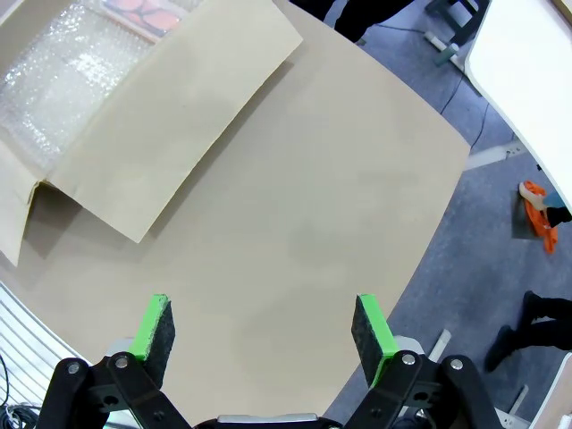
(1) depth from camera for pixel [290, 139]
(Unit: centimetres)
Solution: Roughly 41.9 centimetres.
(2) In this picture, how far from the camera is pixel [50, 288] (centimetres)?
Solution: I'd say 34.0 centimetres.
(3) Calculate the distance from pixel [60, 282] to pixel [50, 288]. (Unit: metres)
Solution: Looks like 0.019 metres.
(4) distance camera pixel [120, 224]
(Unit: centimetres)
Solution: Approximately 32.2 centimetres.
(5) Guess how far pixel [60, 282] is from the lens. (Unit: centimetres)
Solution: 34.4 centimetres.
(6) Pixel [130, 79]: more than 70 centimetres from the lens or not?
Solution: No
